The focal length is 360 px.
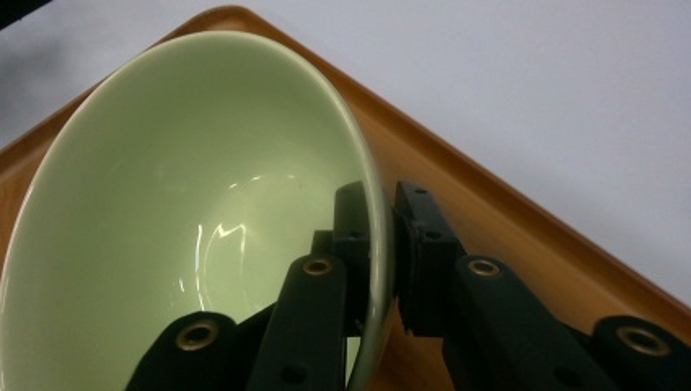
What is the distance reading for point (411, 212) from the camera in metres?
0.085

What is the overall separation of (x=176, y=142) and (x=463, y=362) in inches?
5.26

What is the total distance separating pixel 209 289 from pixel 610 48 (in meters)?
0.243

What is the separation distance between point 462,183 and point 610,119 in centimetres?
8.2

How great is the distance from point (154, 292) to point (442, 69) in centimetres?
19.0

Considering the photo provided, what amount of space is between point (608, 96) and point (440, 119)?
8.4 cm

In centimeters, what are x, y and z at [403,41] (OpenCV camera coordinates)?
(3.8, -9.9, 22.8)

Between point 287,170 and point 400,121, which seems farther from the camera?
point 400,121

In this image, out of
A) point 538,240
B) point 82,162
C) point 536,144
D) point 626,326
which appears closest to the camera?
point 626,326

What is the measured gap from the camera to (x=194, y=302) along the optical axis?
15.2 centimetres

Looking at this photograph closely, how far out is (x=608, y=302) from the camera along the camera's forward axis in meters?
0.134

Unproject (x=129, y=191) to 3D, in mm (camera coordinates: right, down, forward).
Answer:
(-87, -1, 143)

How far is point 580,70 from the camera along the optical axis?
19.0cm

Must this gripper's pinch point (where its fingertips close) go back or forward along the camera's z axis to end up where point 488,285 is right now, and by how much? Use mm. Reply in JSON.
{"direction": "back", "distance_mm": 48}

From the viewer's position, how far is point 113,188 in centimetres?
13.6

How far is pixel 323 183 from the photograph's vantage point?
14.1 centimetres

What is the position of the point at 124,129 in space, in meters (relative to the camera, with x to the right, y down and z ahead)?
(-0.080, -0.024, 0.127)

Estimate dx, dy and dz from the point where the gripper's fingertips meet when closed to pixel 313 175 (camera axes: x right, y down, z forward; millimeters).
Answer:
(-22, -15, 33)

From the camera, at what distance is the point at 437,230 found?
0.077 meters

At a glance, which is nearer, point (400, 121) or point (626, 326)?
point (626, 326)

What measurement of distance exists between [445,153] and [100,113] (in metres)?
0.142

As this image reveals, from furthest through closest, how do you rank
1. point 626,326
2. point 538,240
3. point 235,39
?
point 538,240 > point 235,39 > point 626,326

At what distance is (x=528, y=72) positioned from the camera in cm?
19.7

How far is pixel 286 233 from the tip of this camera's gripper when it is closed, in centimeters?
5.2

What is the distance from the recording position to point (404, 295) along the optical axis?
0.077 metres

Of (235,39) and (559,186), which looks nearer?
(235,39)

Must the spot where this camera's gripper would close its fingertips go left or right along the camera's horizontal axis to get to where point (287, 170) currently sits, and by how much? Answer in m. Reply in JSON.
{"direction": "left", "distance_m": 0.034}
